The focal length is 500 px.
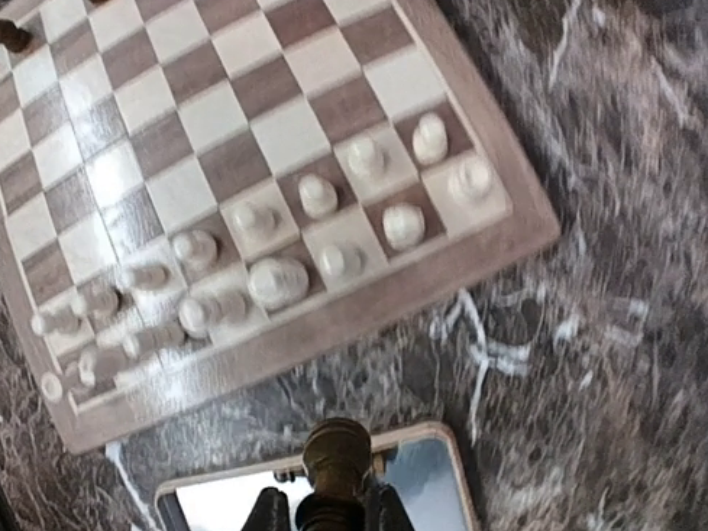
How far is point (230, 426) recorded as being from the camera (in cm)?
25.4

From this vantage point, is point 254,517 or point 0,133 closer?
point 254,517

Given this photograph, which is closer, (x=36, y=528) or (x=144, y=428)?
(x=144, y=428)

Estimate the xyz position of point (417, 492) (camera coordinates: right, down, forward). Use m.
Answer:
(0.035, 0.121, 0.246)

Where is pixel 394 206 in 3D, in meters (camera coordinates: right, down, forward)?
(0.019, -0.027, 0.227)

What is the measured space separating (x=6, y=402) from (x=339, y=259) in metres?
0.244

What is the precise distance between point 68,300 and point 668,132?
350mm

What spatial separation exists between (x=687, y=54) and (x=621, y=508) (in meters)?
0.276

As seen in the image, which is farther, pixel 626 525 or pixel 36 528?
pixel 36 528

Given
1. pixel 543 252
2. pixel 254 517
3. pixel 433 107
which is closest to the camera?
pixel 254 517

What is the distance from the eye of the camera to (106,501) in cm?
25.7

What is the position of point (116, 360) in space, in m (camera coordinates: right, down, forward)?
(-0.115, 0.047, 0.219)

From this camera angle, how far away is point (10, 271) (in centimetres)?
23.8

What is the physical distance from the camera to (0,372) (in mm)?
264

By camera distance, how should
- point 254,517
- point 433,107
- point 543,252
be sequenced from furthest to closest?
1. point 543,252
2. point 433,107
3. point 254,517

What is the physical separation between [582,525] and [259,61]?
31.1 cm

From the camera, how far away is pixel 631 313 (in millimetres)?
243

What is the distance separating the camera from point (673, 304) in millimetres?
241

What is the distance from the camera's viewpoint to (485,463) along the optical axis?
246mm

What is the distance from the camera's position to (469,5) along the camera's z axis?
252mm

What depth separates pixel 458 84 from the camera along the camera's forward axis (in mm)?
226

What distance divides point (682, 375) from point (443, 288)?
0.159 m
